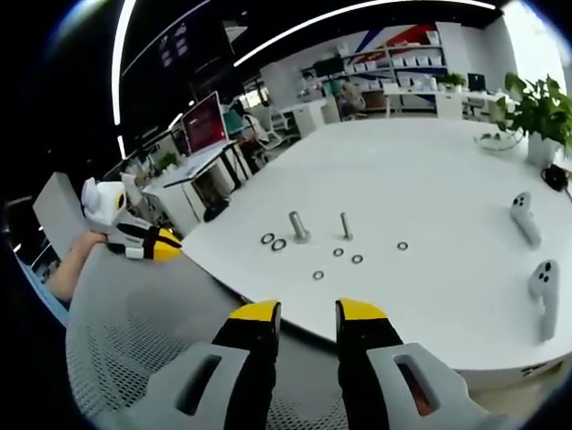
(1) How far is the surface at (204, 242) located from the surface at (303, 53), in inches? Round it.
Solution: 238 inches
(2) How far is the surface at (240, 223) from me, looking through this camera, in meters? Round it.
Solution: 0.56 meters
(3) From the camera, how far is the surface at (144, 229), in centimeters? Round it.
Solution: 28 centimeters
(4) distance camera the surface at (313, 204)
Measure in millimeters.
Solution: 497 millimeters
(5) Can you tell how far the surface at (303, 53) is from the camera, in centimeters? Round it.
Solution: 419 centimeters
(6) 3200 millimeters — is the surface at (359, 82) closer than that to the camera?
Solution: No
